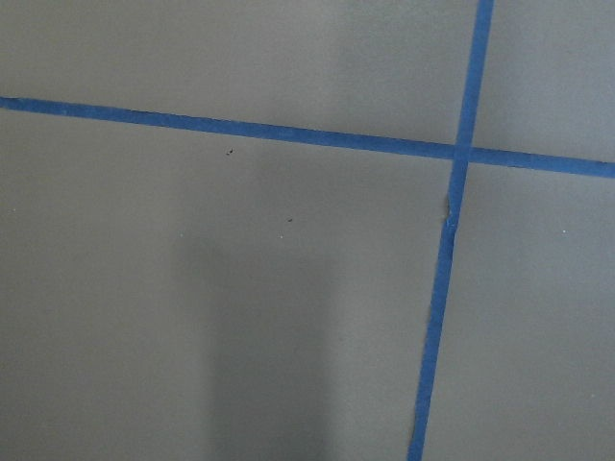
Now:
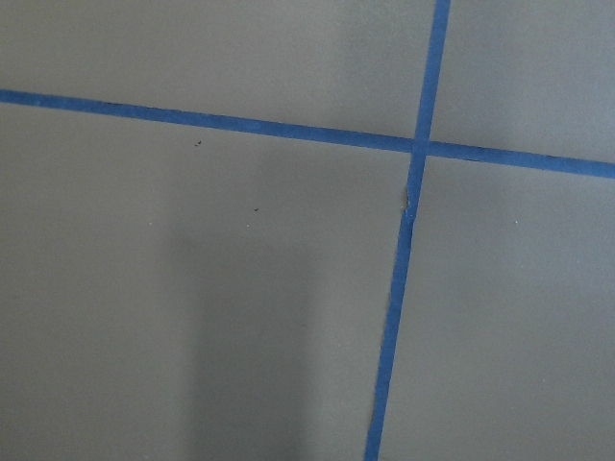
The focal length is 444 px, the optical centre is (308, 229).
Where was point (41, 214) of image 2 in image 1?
[69, 226]
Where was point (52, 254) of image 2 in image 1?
[81, 266]
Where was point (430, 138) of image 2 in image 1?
[473, 144]
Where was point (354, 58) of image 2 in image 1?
[391, 61]
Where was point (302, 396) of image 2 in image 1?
[339, 411]
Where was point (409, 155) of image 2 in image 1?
[451, 162]
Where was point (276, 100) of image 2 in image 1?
[310, 106]
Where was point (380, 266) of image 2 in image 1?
[420, 278]
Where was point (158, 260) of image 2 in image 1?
[189, 273]
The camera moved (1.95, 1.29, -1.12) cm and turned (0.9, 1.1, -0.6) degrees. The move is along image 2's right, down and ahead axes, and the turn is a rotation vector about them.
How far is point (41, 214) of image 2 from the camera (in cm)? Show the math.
In image 1: (69, 226)
Lens distortion: small
With the camera's turn undone = (69, 226) rotated by (-0.9, -1.1, 0.6) degrees = (58, 230)
Parallax in x = 58 - 41 = 17 px
Pixels from centre = 58 - 308 = -250 px
Depth = (focal length * move right - pixels from centre * move ahead) / parallax = (444 * 1.95 - (-250) * (-1.12)) / 17 = (865.8 - 280) / 17 = 585.8 / 17 = 34.5 cm
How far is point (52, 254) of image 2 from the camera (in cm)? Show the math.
In image 1: (81, 266)
Lens distortion: small
With the camera's turn undone = (81, 266) rotated by (-0.9, -1.1, 0.6) degrees = (69, 271)
Parallax in x = 69 - 52 = 17 px
Pixels from centre = 69 - 308 = -239 px
Depth = (focal length * move right - pixels from centre * move ahead) / parallax = (444 * 1.95 - (-239) * (-1.12)) / 17 = (865.8 - 267.68) / 17 = 598.12 / 17 = 35.2 cm
